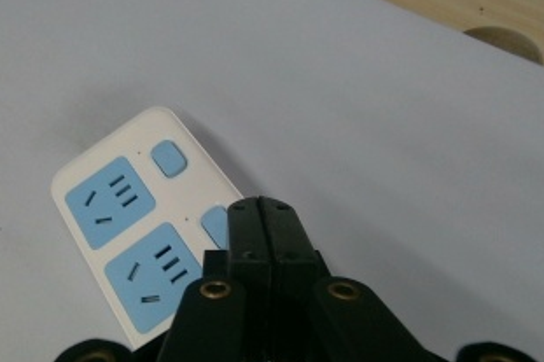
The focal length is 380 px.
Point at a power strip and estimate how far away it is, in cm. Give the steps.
Position in the image: (146, 194)
Endpoints: (90, 263), (222, 175)
Span in the image = √((222 - 90)² + (263 - 175)²) = 159 px
True span ≈ 6.8 cm
Distance = focal length × true span / span in the image = 380 × 6.8 / 159 = 16.3 cm
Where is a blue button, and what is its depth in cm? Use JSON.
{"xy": [168, 158], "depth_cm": 17.1}
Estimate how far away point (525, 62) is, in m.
0.190
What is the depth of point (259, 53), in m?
0.222
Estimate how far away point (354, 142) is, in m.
0.190
